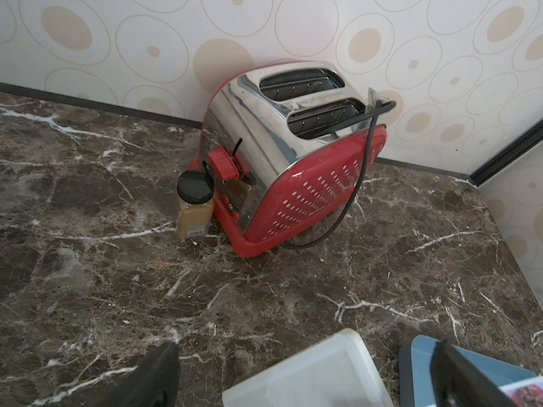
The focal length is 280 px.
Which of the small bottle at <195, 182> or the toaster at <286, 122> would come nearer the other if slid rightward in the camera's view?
the small bottle

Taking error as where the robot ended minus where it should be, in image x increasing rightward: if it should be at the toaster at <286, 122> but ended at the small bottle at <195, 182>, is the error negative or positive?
negative

